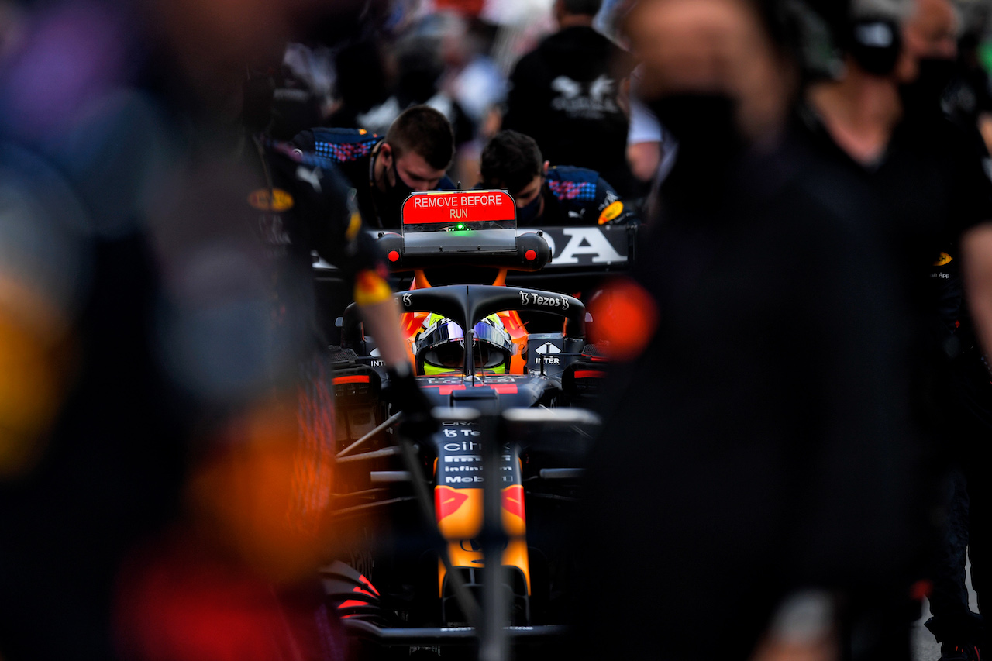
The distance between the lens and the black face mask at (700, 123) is 2.28 m.
